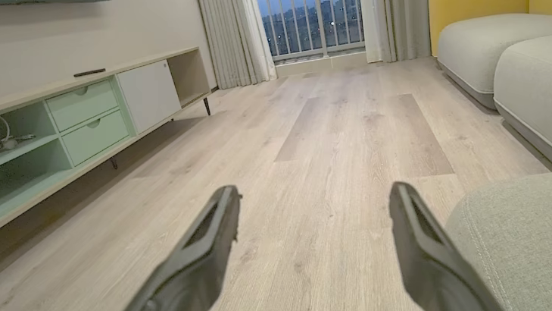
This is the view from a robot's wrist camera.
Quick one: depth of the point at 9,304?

About 113 cm from the camera.

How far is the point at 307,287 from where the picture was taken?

The depth is 90 cm.

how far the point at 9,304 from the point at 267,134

I'd say 130 cm.

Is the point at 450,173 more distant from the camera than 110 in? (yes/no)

no

